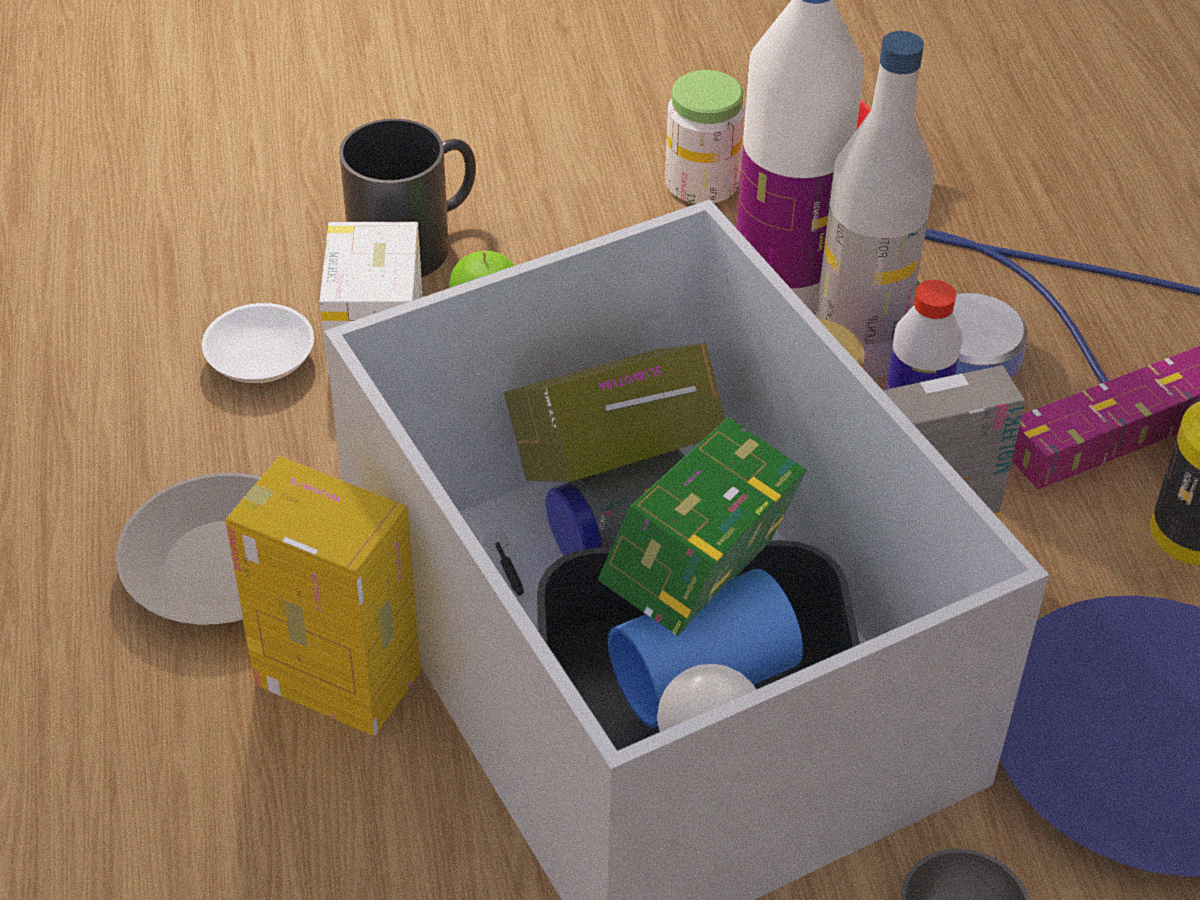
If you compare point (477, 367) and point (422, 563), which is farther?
point (477, 367)

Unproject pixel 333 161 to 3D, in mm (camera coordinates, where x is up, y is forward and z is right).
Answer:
(261, 1836, -242)

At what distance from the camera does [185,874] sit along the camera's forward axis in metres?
1.319

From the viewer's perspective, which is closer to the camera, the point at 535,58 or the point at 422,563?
the point at 422,563

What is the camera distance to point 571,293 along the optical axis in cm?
144.0

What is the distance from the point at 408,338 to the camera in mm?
1389

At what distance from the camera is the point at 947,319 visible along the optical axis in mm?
1521

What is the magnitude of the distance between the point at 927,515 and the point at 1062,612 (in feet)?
0.656

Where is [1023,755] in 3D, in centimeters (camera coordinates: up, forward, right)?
(-20.7, 137.4, 28.7)

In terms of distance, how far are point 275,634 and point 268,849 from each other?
14.2 cm

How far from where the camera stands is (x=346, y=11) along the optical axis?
2001 millimetres

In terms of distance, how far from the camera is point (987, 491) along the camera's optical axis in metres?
1.443

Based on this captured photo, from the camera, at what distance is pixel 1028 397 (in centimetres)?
163.7

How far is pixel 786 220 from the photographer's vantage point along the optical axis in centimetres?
161.4

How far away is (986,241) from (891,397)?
1.435ft

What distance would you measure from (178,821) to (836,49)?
734mm

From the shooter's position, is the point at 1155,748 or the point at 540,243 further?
the point at 540,243
